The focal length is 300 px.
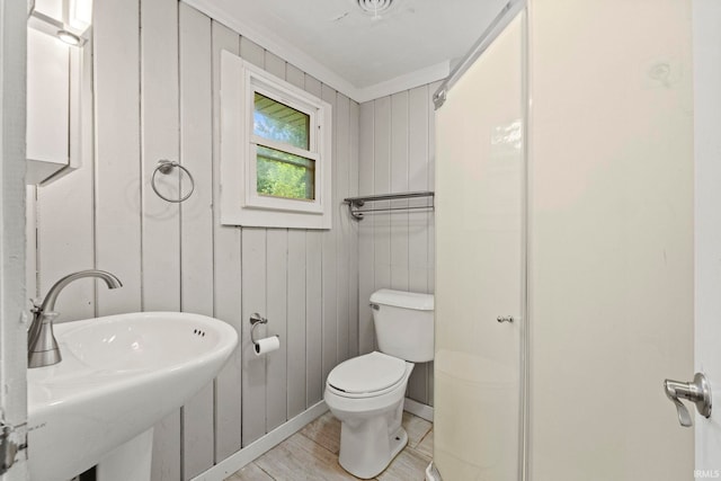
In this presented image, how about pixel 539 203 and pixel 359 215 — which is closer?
pixel 539 203

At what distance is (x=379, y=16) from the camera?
1.48 meters

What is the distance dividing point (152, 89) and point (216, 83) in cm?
28

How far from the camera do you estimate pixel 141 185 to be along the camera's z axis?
1.20 meters

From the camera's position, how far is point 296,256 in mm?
1812

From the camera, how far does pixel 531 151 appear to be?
0.83 metres

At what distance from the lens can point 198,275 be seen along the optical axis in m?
1.37

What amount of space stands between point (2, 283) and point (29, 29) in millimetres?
619

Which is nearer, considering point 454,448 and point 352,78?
point 454,448

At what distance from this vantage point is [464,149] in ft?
3.92

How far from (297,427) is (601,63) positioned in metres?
2.08

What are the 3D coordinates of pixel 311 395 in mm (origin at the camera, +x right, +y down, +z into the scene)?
(-307, 975, 1911)

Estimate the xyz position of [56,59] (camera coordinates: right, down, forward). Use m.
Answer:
(-0.65, -0.39, 0.65)

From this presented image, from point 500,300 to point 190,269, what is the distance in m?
1.25

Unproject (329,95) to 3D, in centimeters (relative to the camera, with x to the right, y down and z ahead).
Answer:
(-20, -96, 201)

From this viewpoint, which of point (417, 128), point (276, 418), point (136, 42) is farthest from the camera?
point (417, 128)

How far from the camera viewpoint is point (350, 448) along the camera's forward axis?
1510mm

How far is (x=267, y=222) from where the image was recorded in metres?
1.64

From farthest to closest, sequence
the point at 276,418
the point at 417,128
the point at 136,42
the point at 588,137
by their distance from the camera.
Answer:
the point at 417,128 > the point at 276,418 > the point at 136,42 > the point at 588,137

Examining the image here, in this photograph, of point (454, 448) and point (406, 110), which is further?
point (406, 110)

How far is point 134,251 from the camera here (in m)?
1.18

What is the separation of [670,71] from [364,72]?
1.72m

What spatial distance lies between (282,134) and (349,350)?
4.97 feet
